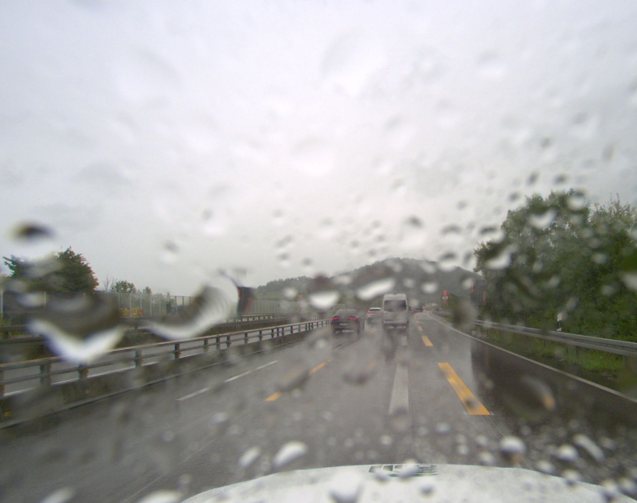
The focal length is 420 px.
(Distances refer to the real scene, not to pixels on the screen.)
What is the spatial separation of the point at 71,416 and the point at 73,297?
4719cm

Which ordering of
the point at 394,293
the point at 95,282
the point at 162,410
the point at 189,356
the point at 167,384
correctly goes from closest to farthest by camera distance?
the point at 162,410
the point at 167,384
the point at 189,356
the point at 394,293
the point at 95,282

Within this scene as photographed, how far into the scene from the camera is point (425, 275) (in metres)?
52.4

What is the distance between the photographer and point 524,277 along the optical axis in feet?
90.5

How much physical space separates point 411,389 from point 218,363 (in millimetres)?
6914

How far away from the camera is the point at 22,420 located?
21.9 ft

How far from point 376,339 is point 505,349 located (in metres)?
14.4

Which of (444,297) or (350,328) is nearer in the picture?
(350,328)

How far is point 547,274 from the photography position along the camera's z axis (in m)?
23.0

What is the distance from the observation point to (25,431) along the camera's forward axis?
6.60 meters

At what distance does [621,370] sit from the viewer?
7907 mm

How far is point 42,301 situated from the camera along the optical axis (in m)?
46.8

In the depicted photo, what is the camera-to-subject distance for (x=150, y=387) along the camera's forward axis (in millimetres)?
9356

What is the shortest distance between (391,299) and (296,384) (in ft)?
66.1

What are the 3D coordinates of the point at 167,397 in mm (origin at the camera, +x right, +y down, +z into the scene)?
(-3437, 3468, 10453)

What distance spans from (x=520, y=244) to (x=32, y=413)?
35.2m

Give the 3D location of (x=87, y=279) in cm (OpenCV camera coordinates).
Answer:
(-2634, 370, 5587)

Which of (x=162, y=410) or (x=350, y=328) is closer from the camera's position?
(x=162, y=410)

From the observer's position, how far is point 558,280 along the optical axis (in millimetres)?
21323

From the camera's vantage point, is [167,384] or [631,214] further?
[631,214]

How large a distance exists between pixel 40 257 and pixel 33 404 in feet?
175

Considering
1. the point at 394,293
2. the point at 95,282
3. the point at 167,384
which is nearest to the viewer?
the point at 167,384

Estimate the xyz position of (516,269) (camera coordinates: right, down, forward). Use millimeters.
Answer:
(15850, 1304, 30996)
